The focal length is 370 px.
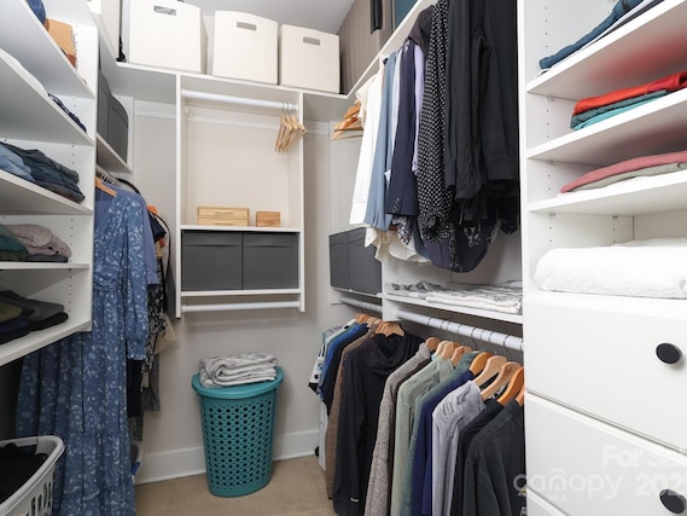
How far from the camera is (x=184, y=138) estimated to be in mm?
1987

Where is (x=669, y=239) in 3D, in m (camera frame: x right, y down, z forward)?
(0.69, -0.04, 0.78)

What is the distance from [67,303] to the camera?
134 cm

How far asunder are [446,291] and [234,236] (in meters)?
1.10

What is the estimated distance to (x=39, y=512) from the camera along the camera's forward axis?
1066 millimetres

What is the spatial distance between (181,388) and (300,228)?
1154mm

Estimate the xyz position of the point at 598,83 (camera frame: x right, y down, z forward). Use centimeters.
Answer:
(61, -42, 88)

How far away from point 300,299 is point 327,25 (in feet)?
5.54

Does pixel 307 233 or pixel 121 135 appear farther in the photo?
pixel 307 233

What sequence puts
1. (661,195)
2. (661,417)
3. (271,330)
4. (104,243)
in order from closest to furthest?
(661,417) → (661,195) → (104,243) → (271,330)

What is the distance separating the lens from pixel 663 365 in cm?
59

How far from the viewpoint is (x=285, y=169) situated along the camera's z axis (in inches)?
90.7

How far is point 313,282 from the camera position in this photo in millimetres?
2358

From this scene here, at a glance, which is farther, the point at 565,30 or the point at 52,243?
the point at 52,243

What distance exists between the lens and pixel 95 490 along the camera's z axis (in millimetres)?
1378

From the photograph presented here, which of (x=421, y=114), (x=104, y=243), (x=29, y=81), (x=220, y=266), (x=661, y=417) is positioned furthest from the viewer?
(x=220, y=266)

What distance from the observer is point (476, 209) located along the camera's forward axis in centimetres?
103

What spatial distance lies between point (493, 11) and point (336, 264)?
1.47 metres

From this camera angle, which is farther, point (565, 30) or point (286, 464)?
point (286, 464)

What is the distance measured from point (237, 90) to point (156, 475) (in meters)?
2.15

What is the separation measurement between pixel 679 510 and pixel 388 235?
3.28 ft

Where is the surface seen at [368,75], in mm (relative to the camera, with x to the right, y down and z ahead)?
(125, -905, 1826)

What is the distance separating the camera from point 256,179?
7.34ft
